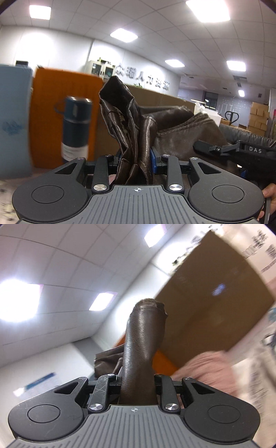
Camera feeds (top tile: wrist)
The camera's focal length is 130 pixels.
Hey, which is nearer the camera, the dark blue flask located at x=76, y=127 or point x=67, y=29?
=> The dark blue flask located at x=76, y=127 is closer.
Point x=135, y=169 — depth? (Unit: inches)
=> 4.0 in or so.
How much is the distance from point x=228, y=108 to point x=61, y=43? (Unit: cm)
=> The distance is about 689.5 cm.
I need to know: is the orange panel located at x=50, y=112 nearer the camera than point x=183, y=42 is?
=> Yes
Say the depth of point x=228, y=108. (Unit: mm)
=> The camera is 4953 mm from point x=228, y=108.
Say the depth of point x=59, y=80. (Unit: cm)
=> 26.8 cm, roughly.
